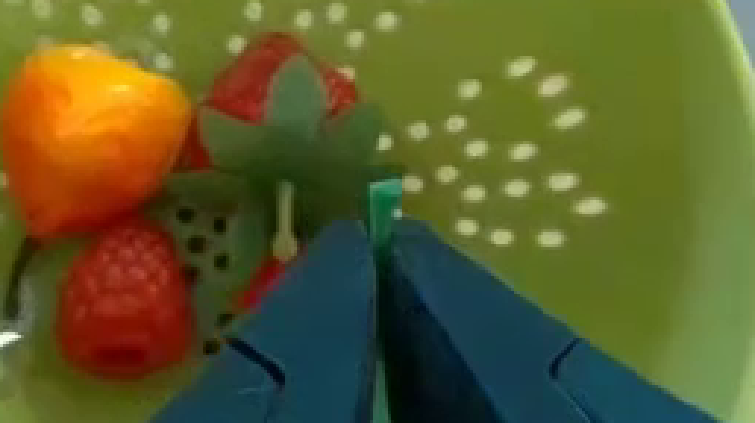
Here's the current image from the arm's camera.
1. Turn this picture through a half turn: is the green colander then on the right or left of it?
left
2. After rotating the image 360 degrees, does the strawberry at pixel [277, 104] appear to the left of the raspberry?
no
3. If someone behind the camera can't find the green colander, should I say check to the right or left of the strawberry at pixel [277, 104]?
right
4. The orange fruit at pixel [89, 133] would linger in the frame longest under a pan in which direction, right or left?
left
